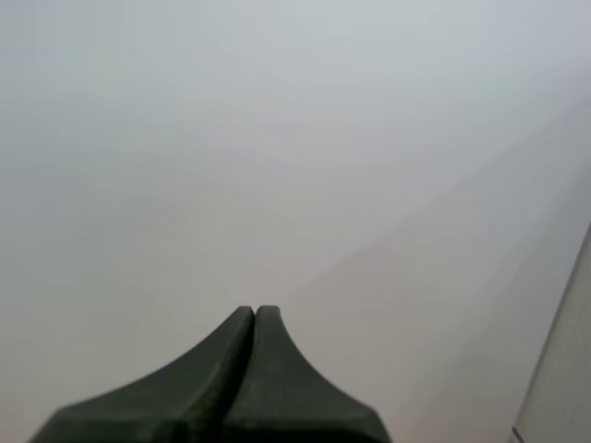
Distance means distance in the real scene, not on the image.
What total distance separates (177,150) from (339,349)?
33.7cm

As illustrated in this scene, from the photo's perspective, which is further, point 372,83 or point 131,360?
point 131,360

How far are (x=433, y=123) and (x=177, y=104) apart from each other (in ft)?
0.876

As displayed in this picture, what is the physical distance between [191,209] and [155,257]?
3.03 inches

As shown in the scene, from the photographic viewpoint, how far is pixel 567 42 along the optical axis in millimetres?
360

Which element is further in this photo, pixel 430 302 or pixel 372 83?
pixel 430 302

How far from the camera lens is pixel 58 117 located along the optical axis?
355 millimetres

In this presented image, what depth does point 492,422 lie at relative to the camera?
0.592 meters

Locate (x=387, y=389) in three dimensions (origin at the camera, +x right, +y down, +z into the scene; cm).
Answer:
(13.6, 25.1, 54.1)

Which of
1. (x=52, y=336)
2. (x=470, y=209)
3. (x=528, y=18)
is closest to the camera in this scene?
(x=528, y=18)

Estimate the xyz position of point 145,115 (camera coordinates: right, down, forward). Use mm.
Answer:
(-154, -110, 359)

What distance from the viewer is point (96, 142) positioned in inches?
14.40

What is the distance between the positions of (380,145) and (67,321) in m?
0.440

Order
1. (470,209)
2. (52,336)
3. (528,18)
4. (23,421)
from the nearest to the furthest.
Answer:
(528,18)
(470,209)
(52,336)
(23,421)

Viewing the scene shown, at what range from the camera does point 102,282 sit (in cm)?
43.1

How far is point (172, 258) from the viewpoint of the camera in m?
0.424

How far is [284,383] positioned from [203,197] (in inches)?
13.82

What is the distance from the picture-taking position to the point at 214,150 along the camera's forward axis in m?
0.376

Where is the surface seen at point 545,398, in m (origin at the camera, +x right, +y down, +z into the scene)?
(0.378, 0.265, 0.542)

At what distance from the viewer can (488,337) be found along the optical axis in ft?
1.692

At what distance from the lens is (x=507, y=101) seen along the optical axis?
14.91 inches

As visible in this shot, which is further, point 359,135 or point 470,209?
point 470,209

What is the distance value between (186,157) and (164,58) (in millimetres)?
96
